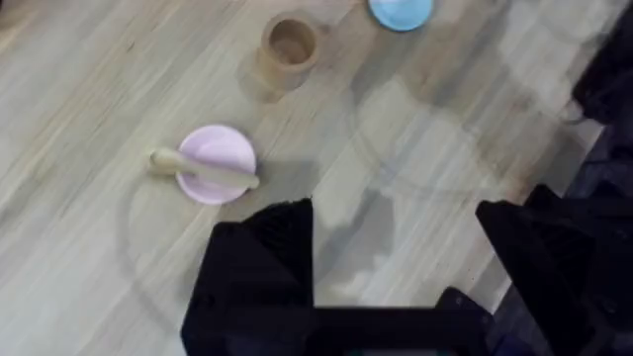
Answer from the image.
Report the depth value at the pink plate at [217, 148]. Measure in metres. 0.372
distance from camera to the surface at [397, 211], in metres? 0.416
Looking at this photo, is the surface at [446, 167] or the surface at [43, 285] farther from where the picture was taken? surface at [446, 167]
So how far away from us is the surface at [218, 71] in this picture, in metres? 0.381
